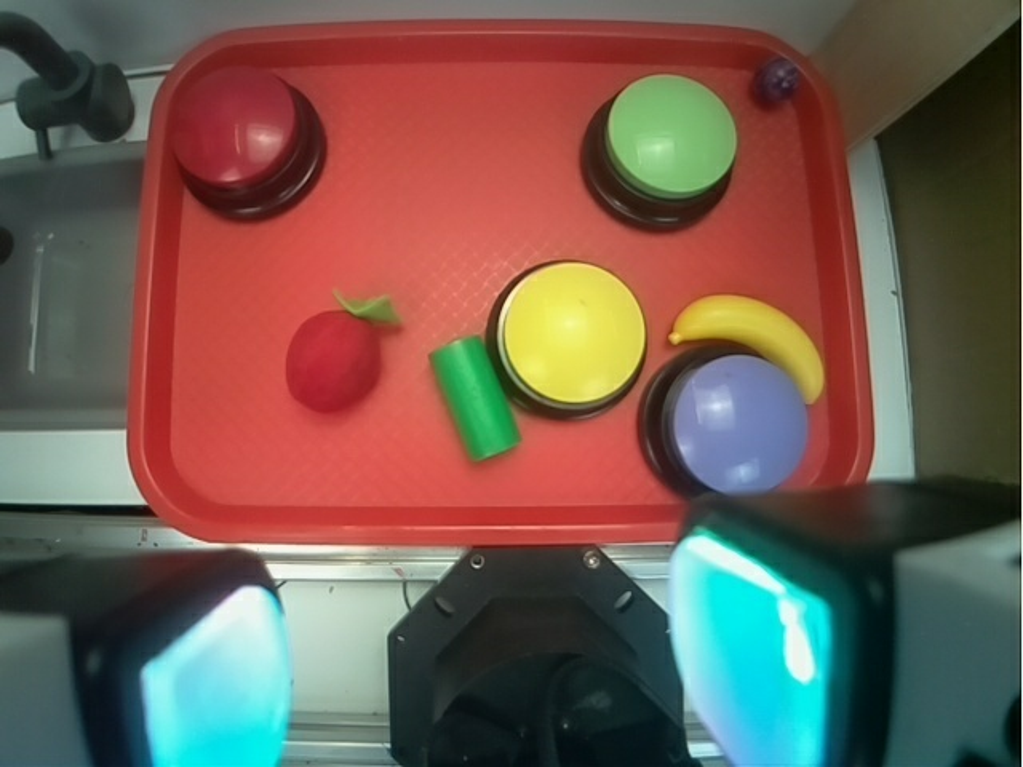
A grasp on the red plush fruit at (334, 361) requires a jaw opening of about 47 mm.
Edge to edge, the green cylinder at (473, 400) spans 29 mm.
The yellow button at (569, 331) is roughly 73 mm across.
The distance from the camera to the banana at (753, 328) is 274 mm.
